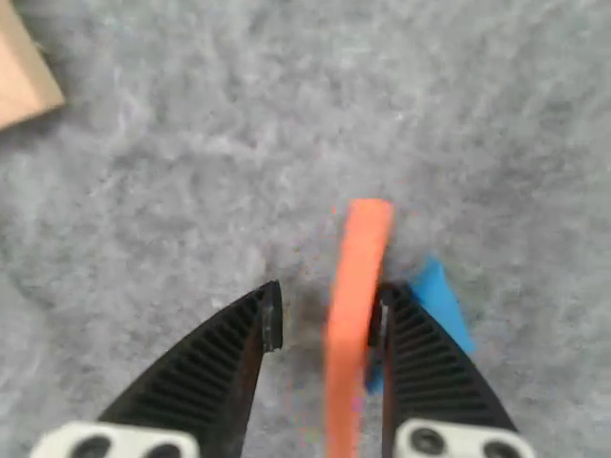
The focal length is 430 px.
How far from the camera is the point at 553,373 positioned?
0.159 meters

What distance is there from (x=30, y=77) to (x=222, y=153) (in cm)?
4.5

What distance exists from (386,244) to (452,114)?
40 mm

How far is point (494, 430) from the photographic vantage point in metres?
0.074

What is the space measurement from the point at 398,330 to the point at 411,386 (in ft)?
0.065

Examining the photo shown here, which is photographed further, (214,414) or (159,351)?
(159,351)

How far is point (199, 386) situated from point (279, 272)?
4.7 cm

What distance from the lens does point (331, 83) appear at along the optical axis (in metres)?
0.105

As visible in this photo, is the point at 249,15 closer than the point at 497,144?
Yes

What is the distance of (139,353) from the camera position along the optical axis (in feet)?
0.454

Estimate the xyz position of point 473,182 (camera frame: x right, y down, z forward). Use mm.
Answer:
(48, -12, 122)

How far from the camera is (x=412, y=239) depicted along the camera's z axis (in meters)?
0.128

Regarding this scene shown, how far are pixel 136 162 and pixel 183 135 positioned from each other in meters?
0.015

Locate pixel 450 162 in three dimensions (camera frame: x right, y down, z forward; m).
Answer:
(0.041, -0.017, 0.118)

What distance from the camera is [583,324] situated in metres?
0.150

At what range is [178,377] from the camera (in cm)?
9.0

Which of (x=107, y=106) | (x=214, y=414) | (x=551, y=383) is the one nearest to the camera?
(x=214, y=414)

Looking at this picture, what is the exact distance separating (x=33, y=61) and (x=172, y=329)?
0.082m

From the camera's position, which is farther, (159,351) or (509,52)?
(159,351)

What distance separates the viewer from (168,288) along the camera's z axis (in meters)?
0.129

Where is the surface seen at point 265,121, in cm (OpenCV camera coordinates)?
(-0.9, -2.6, 10.8)

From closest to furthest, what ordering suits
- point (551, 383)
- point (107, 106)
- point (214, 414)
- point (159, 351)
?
point (214, 414) < point (107, 106) < point (159, 351) < point (551, 383)

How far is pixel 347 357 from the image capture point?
0.131m
